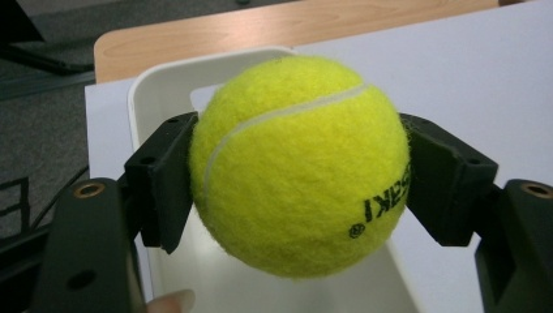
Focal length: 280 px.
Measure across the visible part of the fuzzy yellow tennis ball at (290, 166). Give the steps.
Physical span: about 6.5 cm
Endpoints: (191, 166), (408, 166)
Span in the image = 408 - 191 = 217 px
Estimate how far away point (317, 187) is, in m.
0.070
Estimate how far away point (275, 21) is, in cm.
35.0
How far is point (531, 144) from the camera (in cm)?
26.0
